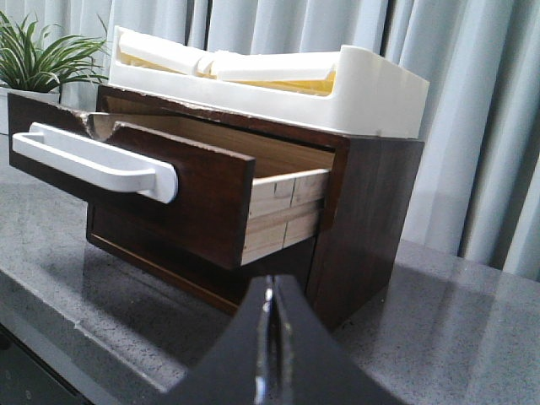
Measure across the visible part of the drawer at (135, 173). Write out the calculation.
Real span ≈ 28.2 cm
Endpoints: (10, 143), (318, 219)
Span in the image = √((318 − 10)² + (219 − 143)²) = 317 px
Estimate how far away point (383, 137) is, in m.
0.424
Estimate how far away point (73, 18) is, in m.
1.392
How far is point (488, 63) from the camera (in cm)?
73.5
